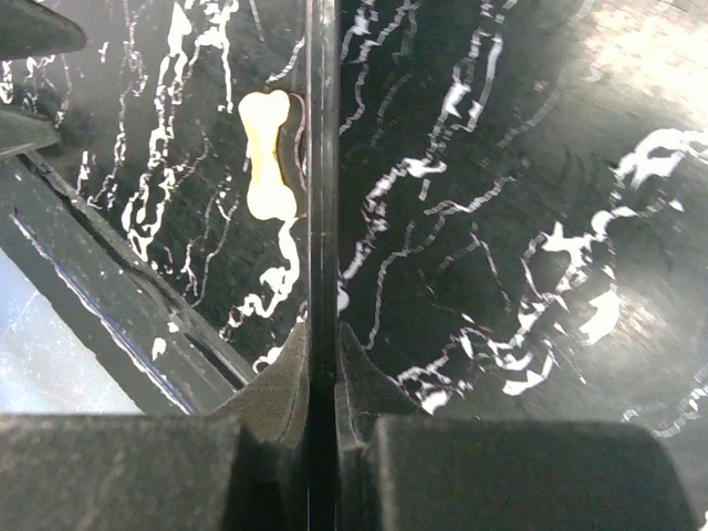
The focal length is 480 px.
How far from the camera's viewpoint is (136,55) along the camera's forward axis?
34.3cm

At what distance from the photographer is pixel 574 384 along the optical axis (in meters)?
0.248

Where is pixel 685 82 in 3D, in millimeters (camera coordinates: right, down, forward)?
(132, -73, 197)

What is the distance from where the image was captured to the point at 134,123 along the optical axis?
0.361 m

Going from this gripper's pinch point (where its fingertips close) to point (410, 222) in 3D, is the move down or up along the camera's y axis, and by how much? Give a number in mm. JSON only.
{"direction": "up", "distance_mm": 43}

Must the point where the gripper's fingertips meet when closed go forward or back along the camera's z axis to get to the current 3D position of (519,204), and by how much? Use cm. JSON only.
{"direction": "forward", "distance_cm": 9.1}

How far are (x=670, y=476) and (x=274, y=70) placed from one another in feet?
0.969

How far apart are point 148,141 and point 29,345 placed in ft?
1.162

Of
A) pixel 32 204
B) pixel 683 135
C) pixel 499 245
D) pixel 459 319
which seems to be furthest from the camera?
pixel 32 204

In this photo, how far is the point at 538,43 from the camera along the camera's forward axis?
0.716 ft

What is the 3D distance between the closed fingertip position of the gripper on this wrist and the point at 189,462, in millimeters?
117

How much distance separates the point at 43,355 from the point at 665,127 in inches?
24.10

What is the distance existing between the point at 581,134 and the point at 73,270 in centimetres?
45.4

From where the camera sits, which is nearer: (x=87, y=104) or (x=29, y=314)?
(x=87, y=104)

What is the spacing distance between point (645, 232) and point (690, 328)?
47 mm

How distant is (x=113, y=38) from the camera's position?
0.350 metres

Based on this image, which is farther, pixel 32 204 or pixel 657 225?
pixel 32 204

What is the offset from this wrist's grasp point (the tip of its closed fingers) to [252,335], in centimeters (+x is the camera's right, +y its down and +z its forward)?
(-6.1, 3.3, 20.7)

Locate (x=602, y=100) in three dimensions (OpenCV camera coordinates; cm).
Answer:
(10.7, -7.1, 21.2)

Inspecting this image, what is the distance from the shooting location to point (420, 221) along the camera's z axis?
267 mm

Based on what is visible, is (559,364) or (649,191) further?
(559,364)

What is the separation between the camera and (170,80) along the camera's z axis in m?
0.332

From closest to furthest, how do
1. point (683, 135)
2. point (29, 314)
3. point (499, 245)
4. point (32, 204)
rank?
1. point (683, 135)
2. point (499, 245)
3. point (32, 204)
4. point (29, 314)

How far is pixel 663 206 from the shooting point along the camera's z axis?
0.211 m

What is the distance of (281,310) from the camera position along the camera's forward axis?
334 millimetres

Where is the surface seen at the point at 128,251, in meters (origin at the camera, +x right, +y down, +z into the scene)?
(-0.197, -0.012, 0.409)

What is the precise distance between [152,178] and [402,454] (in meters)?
0.379
